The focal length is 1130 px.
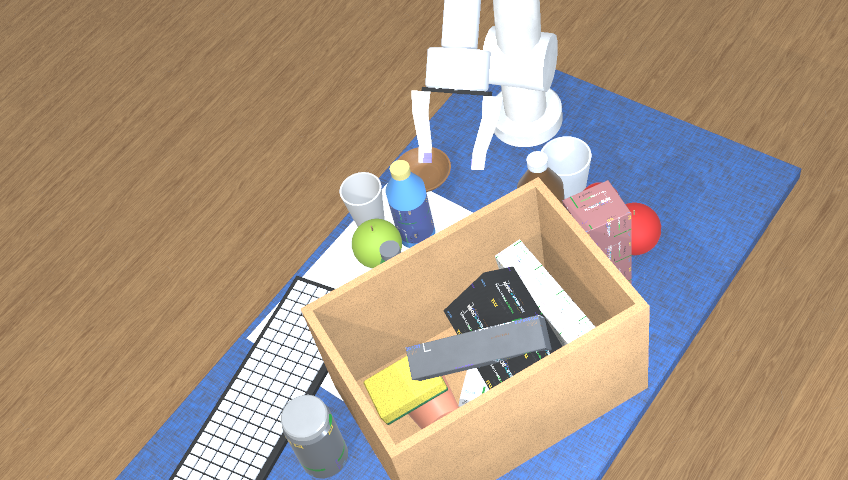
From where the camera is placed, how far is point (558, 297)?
1.53 metres

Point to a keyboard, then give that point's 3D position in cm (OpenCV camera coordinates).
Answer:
[259,396], at (-24.5, 23.3, 168.7)

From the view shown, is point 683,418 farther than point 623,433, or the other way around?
point 683,418

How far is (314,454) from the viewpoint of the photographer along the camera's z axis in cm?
154.4

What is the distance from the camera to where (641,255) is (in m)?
1.75

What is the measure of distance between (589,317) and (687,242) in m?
0.22

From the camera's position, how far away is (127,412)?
8.729 feet

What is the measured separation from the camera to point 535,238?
5.488ft

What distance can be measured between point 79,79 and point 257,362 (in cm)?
191.9

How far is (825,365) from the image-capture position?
97.09 inches

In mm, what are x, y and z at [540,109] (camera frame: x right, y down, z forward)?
(194, -217, 1885)

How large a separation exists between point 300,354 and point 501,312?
374 millimetres

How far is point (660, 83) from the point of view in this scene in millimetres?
3007

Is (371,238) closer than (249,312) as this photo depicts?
Yes

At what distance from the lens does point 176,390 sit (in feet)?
8.78

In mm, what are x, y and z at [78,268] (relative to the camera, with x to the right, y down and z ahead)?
(-895, 74, 2935)

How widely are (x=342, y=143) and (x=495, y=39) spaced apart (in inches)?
51.30
